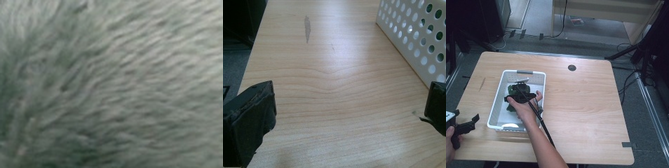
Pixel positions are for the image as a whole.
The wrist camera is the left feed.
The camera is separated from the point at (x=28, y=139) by 54 millimetres.
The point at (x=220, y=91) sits 57 millimetres from the camera.
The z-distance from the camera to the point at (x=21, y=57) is 55 millimetres.
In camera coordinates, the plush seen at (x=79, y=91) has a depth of 54 millimetres.
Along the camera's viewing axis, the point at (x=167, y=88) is 55 millimetres out.
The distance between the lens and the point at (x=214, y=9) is 59 millimetres.
